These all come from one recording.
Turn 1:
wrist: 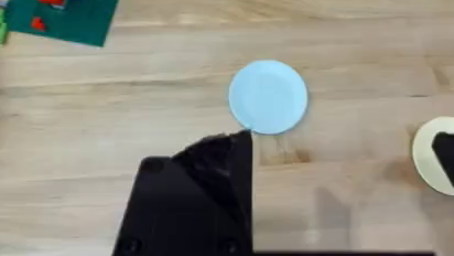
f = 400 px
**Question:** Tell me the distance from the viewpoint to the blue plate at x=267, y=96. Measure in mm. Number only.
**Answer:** 585

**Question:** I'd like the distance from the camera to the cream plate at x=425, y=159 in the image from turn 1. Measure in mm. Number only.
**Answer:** 561

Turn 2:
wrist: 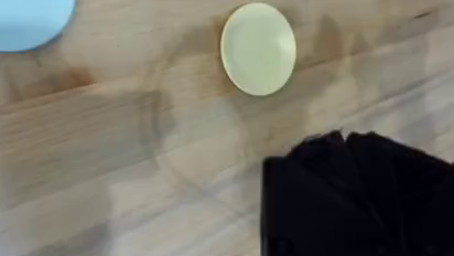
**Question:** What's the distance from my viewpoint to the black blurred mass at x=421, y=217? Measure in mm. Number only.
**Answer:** 134

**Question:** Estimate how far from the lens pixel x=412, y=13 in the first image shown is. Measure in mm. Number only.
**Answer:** 626

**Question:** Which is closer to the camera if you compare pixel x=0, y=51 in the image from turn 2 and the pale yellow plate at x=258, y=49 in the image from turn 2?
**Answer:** pixel x=0, y=51 in the image from turn 2

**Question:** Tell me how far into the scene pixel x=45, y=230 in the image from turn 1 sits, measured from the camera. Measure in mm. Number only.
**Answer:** 542

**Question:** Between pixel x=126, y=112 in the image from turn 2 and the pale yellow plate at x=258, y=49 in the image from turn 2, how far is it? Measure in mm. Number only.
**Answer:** 182

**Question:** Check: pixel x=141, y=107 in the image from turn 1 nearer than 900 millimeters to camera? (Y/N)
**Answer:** Y

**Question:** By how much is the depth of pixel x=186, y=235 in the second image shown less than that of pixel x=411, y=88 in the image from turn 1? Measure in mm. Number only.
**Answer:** 118

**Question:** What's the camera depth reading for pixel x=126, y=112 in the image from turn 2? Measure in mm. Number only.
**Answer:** 424

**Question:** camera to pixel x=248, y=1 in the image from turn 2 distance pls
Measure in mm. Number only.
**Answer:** 491

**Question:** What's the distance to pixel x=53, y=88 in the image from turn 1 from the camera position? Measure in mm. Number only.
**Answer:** 596

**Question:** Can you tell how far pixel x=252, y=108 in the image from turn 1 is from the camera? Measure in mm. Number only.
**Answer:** 580

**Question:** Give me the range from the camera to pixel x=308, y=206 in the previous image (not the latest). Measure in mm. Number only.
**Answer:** 546

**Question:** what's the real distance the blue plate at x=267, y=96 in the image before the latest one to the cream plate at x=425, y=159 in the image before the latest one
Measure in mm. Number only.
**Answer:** 244

